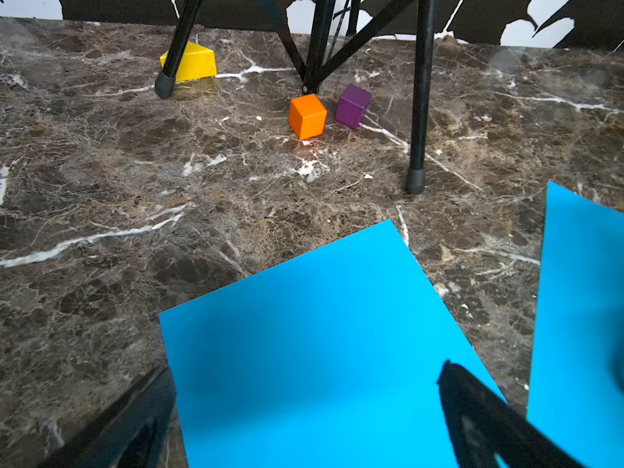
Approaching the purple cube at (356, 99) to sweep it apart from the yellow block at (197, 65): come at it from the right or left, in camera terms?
left
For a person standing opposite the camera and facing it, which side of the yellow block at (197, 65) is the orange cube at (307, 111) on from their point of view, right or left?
left
